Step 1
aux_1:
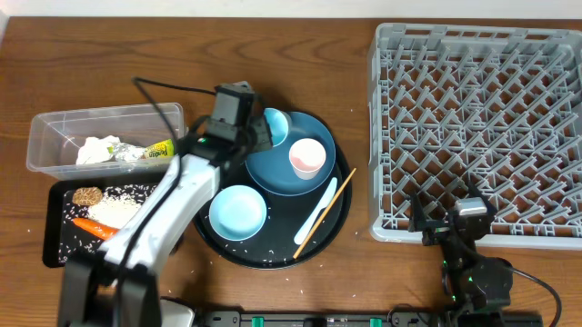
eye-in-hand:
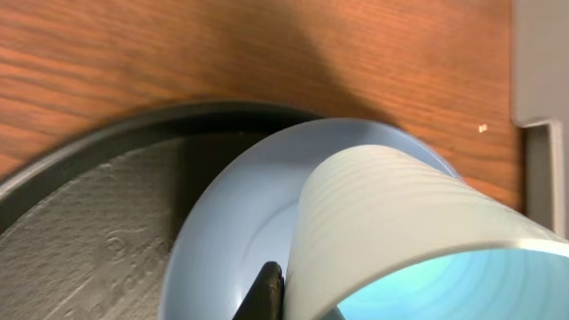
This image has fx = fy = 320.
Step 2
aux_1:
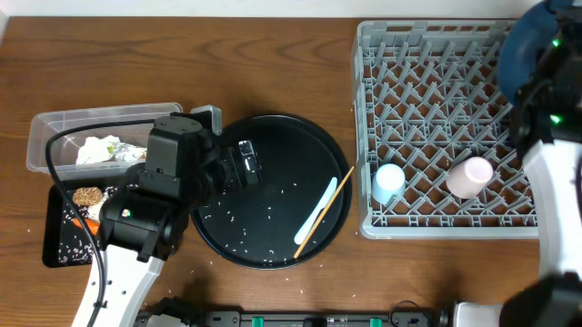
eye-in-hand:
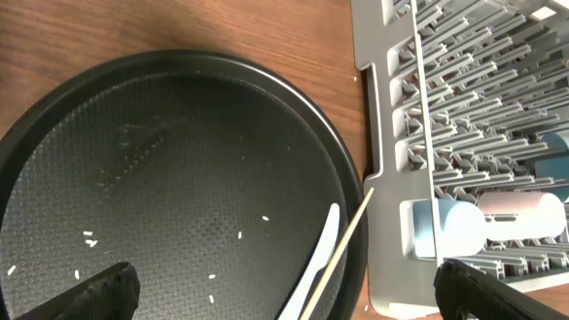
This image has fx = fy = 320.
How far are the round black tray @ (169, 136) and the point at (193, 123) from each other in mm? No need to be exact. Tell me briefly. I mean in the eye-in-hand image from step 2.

roughly 28 millimetres

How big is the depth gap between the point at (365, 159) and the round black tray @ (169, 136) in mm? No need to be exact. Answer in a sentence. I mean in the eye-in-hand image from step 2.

The point at (365, 159) is farther by 111 millimetres.

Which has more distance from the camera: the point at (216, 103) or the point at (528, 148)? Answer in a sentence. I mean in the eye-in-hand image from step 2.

I think the point at (528, 148).

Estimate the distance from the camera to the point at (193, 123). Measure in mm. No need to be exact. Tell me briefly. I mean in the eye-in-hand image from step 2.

325 millimetres, roughly.

